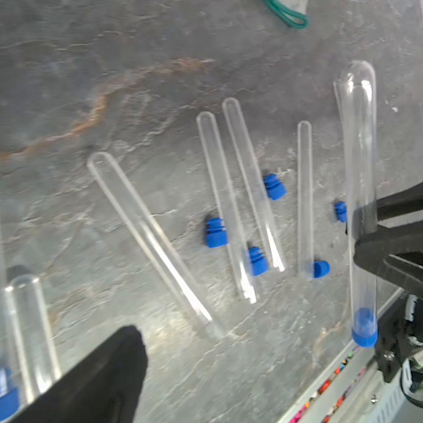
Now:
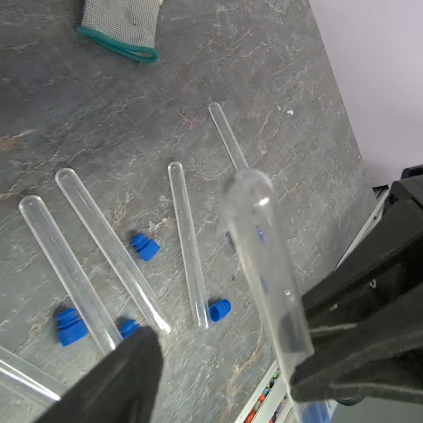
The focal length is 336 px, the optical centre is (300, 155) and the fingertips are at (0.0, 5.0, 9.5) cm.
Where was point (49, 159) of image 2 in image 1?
[220, 87]
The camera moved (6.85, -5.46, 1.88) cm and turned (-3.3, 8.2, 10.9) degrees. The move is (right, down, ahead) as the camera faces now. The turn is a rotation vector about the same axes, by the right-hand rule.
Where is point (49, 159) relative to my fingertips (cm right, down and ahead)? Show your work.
Same point in image 1: (220, 87)
Lens distortion: small
Without the rotation = (220, 87) rotated by (3.3, -8.2, -10.9) degrees = (152, 85)
Parallax in x = 152 - 49 = 103 px
Pixels from centre = 152 - 300 = -148 px
Depth = (focal length * move right - pixels from centre * move ahead) / parallax = (336 * 6.85 - (-148) * 1.88) / 103 = (2301.6 - (-278.24)) / 103 = 2579.84 / 103 = 25.0 cm
Right of the camera = (x - centre x) * depth / focal length = (49 - 300) * 25.0 / 336 = -18.7 cm
Down from the camera = (y - centre y) * depth / focal length = (159 - 155) * 25.0 / 336 = 0.3 cm
From the fingertips = (right, down, depth) - fingertips = (-18.7, 0.3, 25.0) - (0.0, 5.0, 9.5) = (-18.7, -4.7, 15.5) cm
Between the fingers? no
